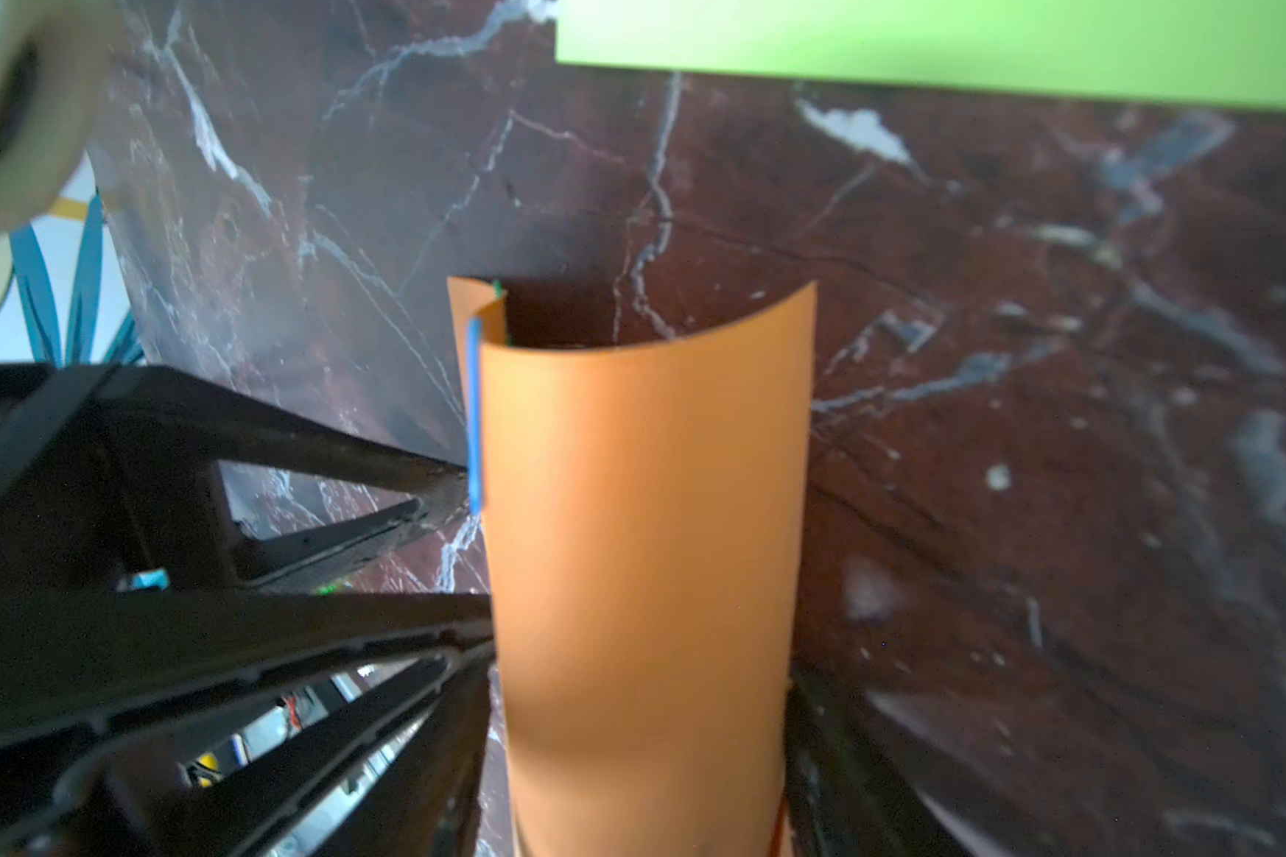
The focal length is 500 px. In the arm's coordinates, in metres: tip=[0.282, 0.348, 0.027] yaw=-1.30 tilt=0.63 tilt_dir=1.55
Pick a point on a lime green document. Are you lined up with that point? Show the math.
Lime green document: pixel (810, 20)
Going straight down, the gripper lands at: (636, 691)
Error right in the picture ≈ 0.019 m
Error up in the picture ≈ 0.103 m
Picture right, in the arm's axes = (cos(yaw), sin(yaw)) = (cos(-1.30), sin(-1.30)) = (0.267, -0.964)
Picture up, in the arm's axes = (-sin(yaw), cos(yaw)) = (0.964, 0.267)
Move = error right · picture right + error up · picture up = 0.019 · (0.267, -0.964) + 0.103 · (0.964, 0.267) = (0.104, 0.009) m
Goal = tip + move = (0.282, 0.348) + (0.104, 0.009) = (0.386, 0.357) m
Distance to move = √(0.104² + 0.009²) = 0.104 m
Lined up (within 0.02 m)? 0.104 ≥ 0.02, so no
